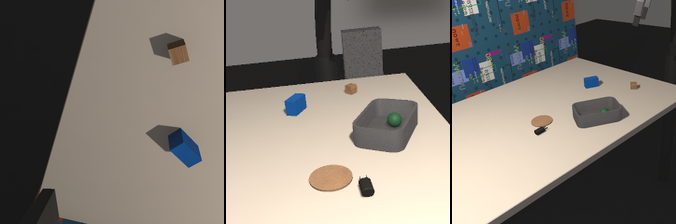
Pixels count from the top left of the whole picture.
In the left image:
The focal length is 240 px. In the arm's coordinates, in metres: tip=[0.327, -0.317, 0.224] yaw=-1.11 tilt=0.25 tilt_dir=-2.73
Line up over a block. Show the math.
Block: pixel (178, 52)
Where the gripper would land: (144, 48)
Gap right in the picture ≈ 0.053 m
Gap up in the picture ≈ 0.003 m
Picture right, in the arm's axes = (cos(yaw), sin(yaw)) = (cos(-1.11), sin(-1.11)) = (0.445, -0.896)
Picture up, in the arm's axes = (-sin(yaw), cos(yaw)) = (0.896, 0.445)
Move = gap right * picture right + gap up * picture up = 0.053 * (0.445, -0.896) + 0.003 * (0.896, 0.445) = (0.026, -0.046) m
Goal = tip + move = (0.327, -0.317) + (0.026, -0.046) = (0.353, -0.363) m
Distance to move = sqrt(0.026^2 + (-0.046)^2) = 0.053 m
Lined up already (within 0.02 m)? 0.053 >= 0.02, so no
